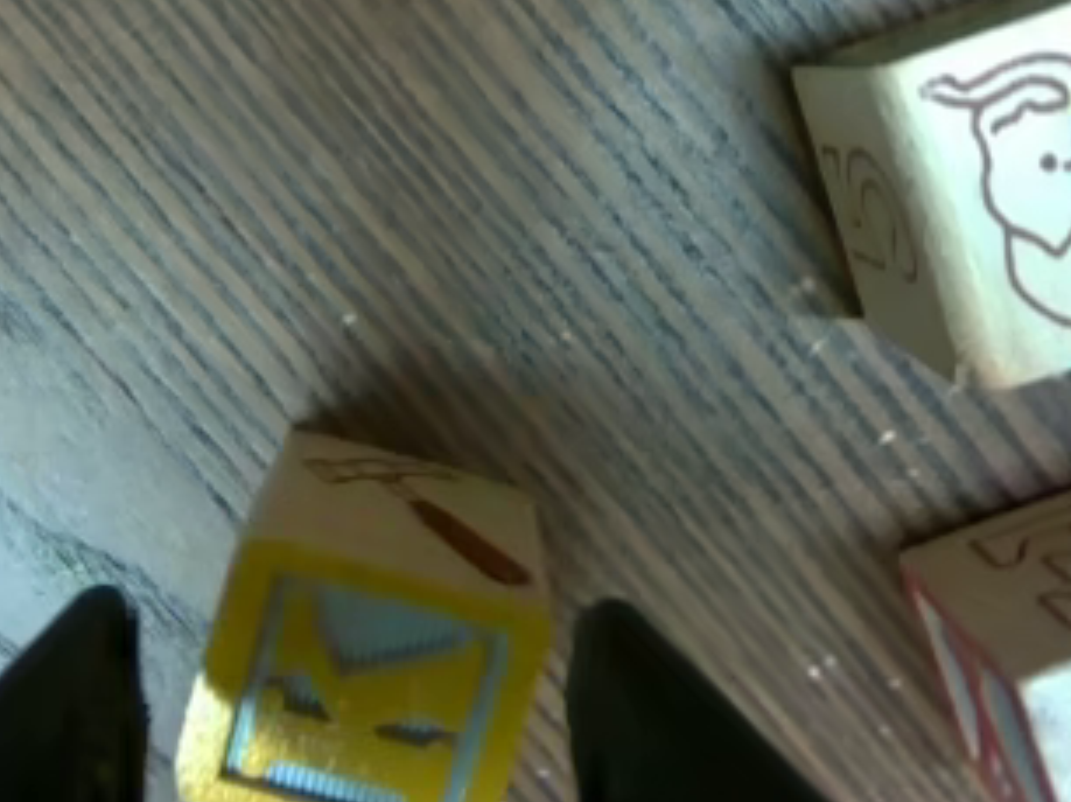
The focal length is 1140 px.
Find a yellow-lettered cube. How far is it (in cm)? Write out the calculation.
Position in the image: (383, 611)
Endpoints: (217, 609), (529, 700)
Span in pixels = sqrt((529 - 217)^2 + (700 - 609)^2) = 325 px
Actual span: about 2.9 cm
Depth = focal length * actual span / span in pixels = 1140 * 2.9 / 325 = 10.2 cm
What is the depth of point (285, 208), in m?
0.129
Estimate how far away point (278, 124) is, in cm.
12.8
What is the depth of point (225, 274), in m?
0.131
